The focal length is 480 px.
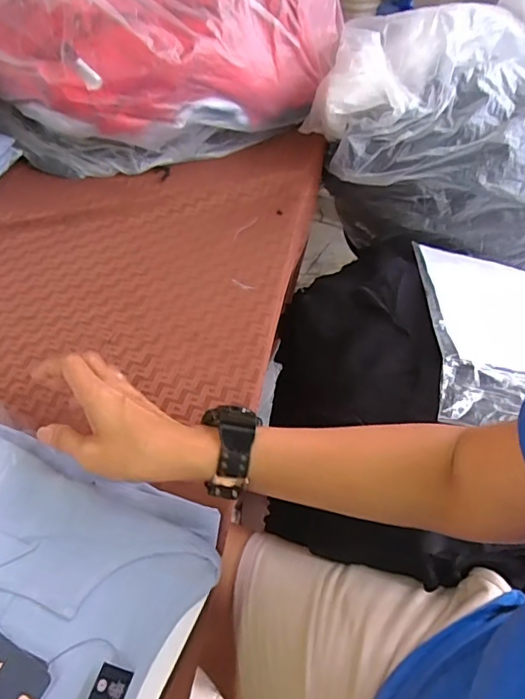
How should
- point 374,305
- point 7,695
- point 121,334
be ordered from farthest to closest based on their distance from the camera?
point 374,305 > point 121,334 > point 7,695

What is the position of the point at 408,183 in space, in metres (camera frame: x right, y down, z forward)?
(0.209, -0.238, 0.679)

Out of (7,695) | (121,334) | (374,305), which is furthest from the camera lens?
(374,305)

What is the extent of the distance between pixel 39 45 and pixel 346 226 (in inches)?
20.33

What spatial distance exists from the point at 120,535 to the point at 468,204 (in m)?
0.599

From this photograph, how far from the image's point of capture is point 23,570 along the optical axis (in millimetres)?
376

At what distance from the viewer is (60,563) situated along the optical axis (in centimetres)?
38.4

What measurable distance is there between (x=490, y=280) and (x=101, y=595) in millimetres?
603

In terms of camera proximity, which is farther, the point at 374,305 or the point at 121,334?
the point at 374,305

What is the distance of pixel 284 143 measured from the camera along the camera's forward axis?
74.8 cm

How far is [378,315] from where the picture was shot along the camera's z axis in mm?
594

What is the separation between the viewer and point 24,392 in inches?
19.74

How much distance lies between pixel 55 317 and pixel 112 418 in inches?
9.56

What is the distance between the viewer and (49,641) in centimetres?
35.8

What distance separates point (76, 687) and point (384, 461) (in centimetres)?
26.4

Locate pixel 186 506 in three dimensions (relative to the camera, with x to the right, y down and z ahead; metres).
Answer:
(-0.066, 0.135, 0.432)

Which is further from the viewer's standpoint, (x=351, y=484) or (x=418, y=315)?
(x=418, y=315)

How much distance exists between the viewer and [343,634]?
46.4 centimetres

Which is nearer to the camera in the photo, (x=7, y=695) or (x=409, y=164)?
(x=7, y=695)

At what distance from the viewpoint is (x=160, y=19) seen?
1.788 feet

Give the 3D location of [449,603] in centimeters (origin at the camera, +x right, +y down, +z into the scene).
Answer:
(17.4, 23.4, 47.5)

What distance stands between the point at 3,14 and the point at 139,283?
1.131 feet

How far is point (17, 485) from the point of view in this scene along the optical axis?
0.401 meters
